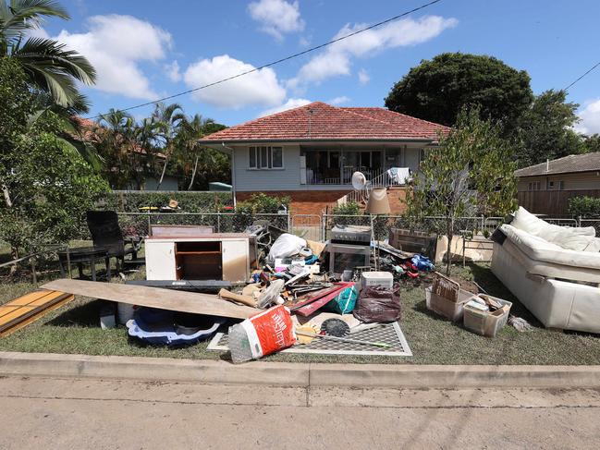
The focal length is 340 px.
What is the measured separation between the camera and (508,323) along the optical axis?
14.8ft

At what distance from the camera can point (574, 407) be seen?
300 centimetres

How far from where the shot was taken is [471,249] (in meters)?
8.11

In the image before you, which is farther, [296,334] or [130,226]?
[130,226]

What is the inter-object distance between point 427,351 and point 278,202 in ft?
30.1

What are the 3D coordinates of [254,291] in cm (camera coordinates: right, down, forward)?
(-74, 109, 555)

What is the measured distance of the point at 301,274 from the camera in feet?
18.9

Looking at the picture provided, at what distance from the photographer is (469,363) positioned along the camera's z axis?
3.48 meters

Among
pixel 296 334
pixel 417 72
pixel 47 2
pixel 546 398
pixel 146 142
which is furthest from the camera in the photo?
pixel 417 72

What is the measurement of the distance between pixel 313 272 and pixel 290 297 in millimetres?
1413

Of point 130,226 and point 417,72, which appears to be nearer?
point 130,226

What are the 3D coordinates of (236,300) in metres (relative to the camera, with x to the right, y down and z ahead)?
(-0.84, 1.00, 4.49)

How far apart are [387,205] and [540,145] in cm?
3233

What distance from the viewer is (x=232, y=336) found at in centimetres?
345

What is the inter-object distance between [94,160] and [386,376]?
496 inches

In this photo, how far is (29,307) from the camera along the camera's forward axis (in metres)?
4.82

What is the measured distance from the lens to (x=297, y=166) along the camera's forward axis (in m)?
17.0

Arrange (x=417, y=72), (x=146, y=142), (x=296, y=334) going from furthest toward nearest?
(x=417, y=72) → (x=146, y=142) → (x=296, y=334)

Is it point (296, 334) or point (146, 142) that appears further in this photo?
point (146, 142)

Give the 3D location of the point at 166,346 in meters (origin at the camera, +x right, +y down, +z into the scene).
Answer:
(-1.48, 1.36, 3.79)

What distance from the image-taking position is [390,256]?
6.88m

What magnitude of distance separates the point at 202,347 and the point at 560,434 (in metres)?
3.33

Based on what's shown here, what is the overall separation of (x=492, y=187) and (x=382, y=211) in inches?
172
